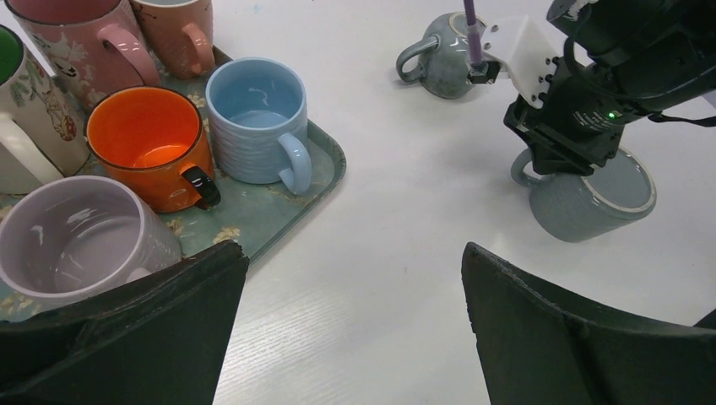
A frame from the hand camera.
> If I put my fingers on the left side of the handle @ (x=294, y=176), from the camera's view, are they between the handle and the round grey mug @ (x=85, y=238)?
Yes
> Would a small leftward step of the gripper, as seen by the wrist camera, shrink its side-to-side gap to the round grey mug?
Yes
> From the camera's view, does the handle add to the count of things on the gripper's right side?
No
